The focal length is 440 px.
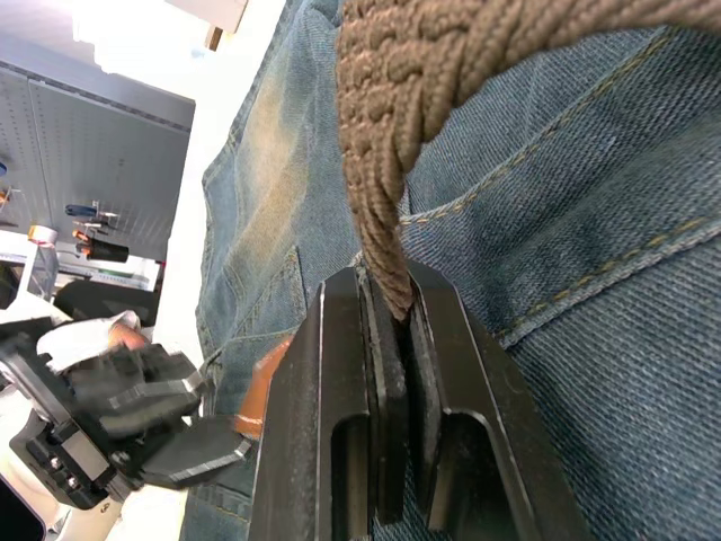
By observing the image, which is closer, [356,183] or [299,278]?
[356,183]

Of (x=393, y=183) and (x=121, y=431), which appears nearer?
(x=393, y=183)

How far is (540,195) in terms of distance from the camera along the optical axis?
0.301 ft

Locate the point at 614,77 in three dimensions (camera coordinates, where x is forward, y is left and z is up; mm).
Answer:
(84, -49, 37)

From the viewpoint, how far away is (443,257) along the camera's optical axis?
11.1 cm

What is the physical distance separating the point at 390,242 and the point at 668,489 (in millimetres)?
55

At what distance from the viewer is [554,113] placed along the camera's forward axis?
9.4cm

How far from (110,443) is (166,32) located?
54.4cm

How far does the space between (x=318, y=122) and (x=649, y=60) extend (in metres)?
0.150

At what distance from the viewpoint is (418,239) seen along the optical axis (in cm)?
11.8

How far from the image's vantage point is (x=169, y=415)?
16.5 centimetres

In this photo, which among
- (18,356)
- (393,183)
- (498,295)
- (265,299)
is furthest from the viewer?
(265,299)

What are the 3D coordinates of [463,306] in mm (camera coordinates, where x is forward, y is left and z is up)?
(74, -17, -7)

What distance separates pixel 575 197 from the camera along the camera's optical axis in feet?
0.284

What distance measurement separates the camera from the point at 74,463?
0.161 meters

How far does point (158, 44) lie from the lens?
0.539m

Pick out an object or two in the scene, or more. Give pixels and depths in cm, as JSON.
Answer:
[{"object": "braided belt", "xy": [383, 168], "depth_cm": 6.3}]

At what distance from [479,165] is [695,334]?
5.9 cm
